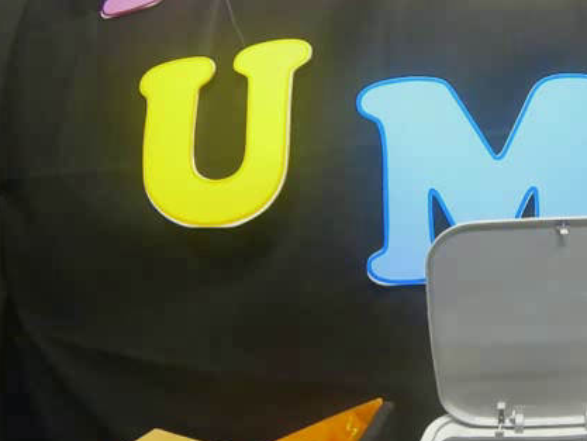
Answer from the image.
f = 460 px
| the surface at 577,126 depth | 487 millimeters |
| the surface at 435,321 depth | 316 millimeters |
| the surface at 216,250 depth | 691 millimeters |
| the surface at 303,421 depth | 652 millimeters |
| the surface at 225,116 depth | 680 millimeters |
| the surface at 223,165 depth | 678 millimeters |
